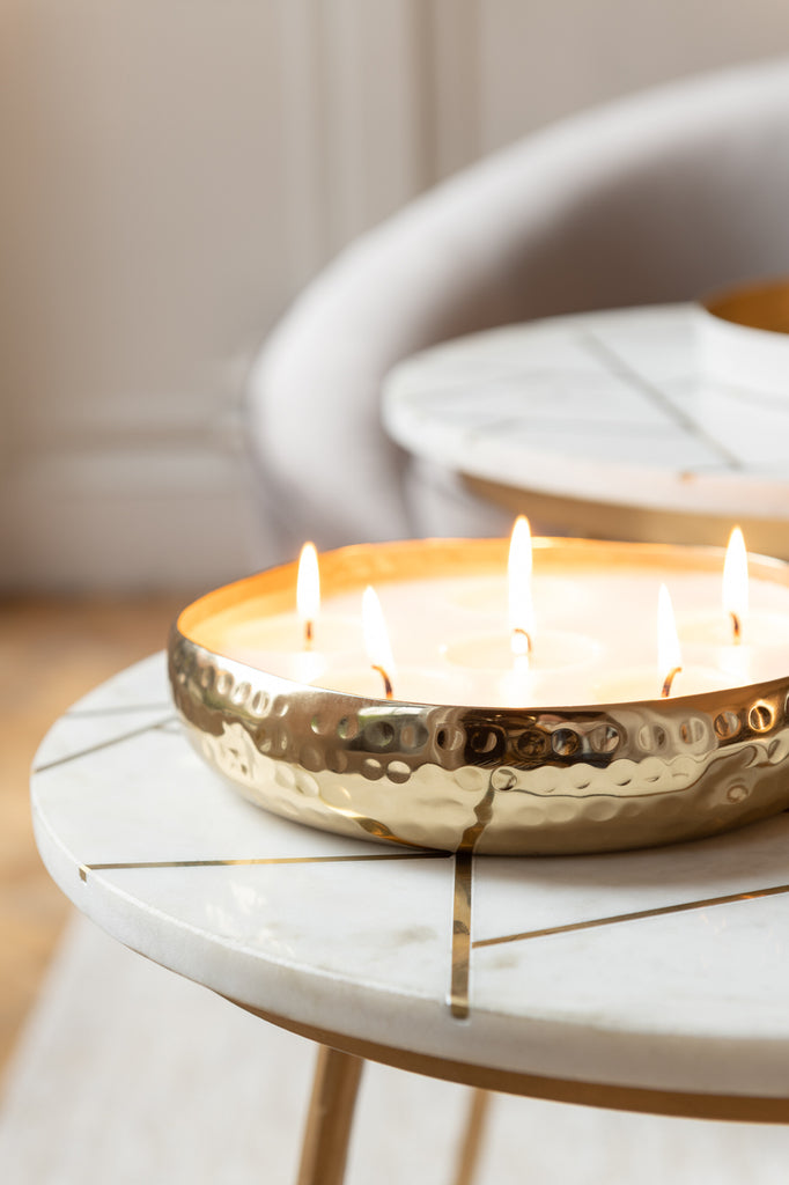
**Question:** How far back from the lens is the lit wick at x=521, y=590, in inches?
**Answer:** 29.2 inches

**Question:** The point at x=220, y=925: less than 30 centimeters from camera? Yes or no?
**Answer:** no

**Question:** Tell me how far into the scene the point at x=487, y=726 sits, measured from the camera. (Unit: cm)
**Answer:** 65.1 centimeters

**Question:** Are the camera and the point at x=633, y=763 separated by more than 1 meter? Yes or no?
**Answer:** no

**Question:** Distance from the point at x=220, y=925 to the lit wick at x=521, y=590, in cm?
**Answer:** 17.5 centimeters

